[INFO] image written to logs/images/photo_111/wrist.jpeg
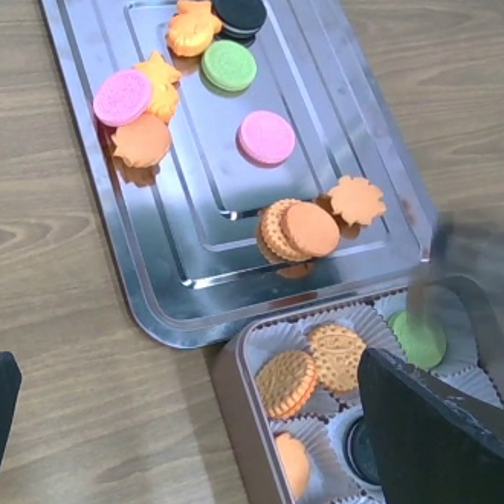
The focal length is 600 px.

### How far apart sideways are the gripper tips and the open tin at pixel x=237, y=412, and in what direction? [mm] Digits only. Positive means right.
+29

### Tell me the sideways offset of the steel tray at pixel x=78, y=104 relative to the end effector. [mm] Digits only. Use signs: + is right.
-78

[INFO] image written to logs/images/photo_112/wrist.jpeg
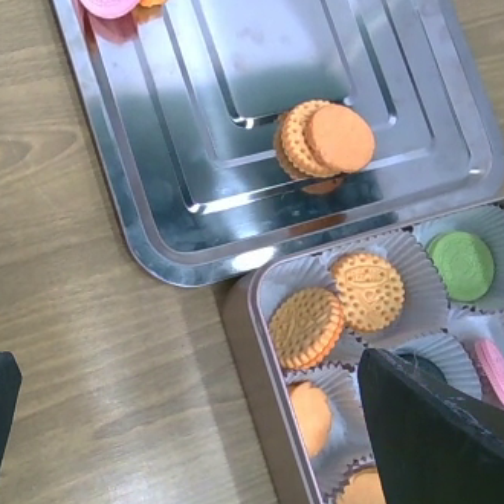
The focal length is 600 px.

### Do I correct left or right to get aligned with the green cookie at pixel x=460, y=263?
right

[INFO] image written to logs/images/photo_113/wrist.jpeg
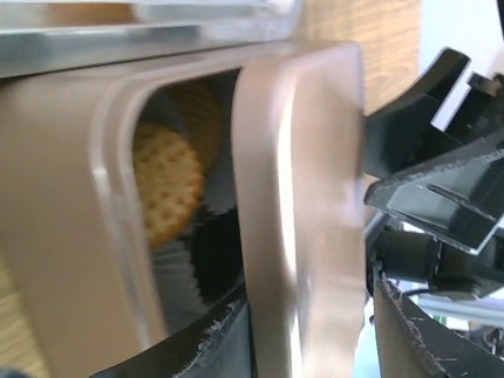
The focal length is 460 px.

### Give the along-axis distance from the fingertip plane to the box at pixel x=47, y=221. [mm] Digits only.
11

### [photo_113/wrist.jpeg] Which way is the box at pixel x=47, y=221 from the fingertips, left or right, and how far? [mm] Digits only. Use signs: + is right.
-81

